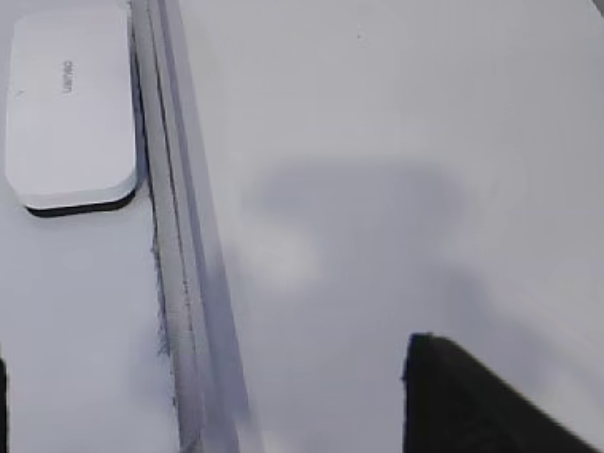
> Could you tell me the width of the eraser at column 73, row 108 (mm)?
About 61 millimetres, judging by the image.
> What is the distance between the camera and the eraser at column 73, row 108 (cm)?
It's 37.5 centimetres away.
